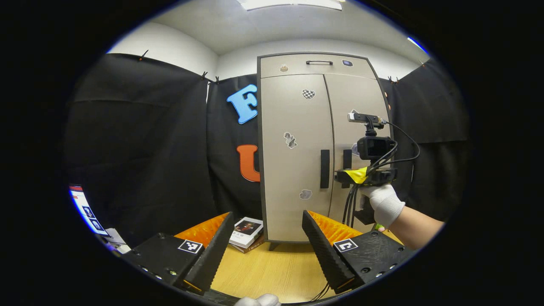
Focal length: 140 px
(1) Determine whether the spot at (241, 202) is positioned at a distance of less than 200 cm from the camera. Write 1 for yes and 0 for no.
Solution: 1
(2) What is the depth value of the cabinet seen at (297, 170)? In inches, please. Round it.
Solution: Estimated at 18 in.
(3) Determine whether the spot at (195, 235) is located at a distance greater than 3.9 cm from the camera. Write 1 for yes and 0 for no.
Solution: 1
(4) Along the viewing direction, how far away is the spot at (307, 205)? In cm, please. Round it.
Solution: Roughly 47 cm.
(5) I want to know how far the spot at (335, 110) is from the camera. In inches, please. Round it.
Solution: Roughly 16 in from the viewpoint.
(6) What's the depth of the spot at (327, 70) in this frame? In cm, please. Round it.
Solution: It's 41 cm away.
